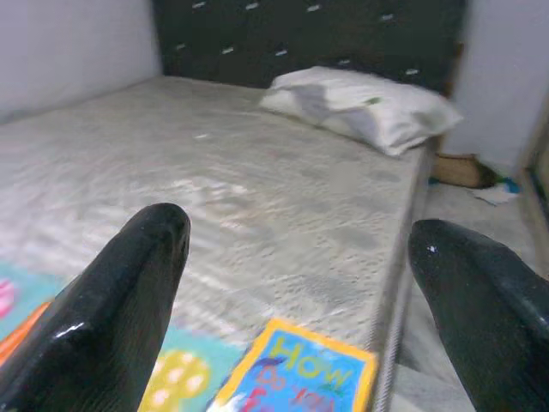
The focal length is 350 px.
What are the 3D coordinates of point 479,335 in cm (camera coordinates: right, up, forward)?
(4.1, -2.7, 7.2)

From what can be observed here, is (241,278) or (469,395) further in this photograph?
(241,278)

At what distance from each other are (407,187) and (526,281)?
2.681ft

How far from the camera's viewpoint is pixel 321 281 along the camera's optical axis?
563 millimetres

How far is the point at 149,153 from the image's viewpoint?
96.4cm

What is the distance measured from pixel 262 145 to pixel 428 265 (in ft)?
3.152

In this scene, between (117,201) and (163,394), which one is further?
(117,201)

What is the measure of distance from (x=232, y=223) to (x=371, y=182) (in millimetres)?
368

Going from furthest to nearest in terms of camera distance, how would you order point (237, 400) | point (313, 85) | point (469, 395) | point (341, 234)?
point (313, 85) → point (341, 234) → point (237, 400) → point (469, 395)

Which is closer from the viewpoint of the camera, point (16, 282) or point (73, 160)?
point (16, 282)

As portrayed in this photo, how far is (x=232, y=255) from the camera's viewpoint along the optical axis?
0.614 metres

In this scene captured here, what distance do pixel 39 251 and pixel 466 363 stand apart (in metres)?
0.705

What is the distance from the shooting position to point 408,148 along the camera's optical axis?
1011 mm

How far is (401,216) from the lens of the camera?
28.76 inches

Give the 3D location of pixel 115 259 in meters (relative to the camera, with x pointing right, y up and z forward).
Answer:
(-0.032, -0.011, 0.069)

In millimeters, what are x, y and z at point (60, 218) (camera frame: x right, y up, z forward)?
(-435, -25, 696)

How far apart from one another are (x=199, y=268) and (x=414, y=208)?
0.496 meters

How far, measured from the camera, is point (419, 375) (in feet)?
2.722

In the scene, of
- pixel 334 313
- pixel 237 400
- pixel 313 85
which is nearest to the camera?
pixel 237 400

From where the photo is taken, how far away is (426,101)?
1.038 m

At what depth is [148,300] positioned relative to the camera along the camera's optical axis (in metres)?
0.073

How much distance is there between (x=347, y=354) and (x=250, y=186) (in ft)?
1.544

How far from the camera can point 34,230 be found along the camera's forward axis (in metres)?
0.661
